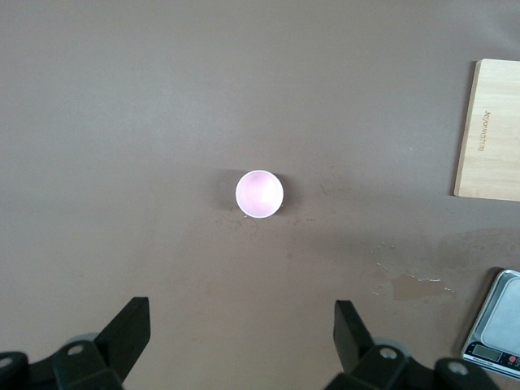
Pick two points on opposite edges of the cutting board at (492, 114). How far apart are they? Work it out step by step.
Actual size ≈ 23.9 cm
Opposite edges: (486, 197), (497, 60)
Size in the image = √((497 - 486)² + (197 - 60)²) = 137 px
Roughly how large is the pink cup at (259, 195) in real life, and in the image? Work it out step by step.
Actual size ≈ 8.4 cm
Opposite edges: (259, 170), (259, 218)
Size in the image = 218 - 170 = 48 px
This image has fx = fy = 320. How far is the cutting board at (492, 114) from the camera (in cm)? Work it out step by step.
Depth = focal length × actual size / size in the image = 320 × 23.9 / 137 = 55.8 cm
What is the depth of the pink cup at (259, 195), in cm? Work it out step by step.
Depth = focal length × actual size / size in the image = 320 × 8.4 / 48 = 56.0 cm
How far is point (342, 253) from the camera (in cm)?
60.4
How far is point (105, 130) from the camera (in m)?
0.573
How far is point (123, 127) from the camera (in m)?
0.572
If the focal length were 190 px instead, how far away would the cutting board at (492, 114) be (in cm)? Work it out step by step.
Depth = focal length × actual size / size in the image = 190 × 23.9 / 137 = 33.1 cm
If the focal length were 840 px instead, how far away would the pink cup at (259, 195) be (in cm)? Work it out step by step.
Depth = focal length × actual size / size in the image = 840 × 8.4 / 48 = 147.0 cm
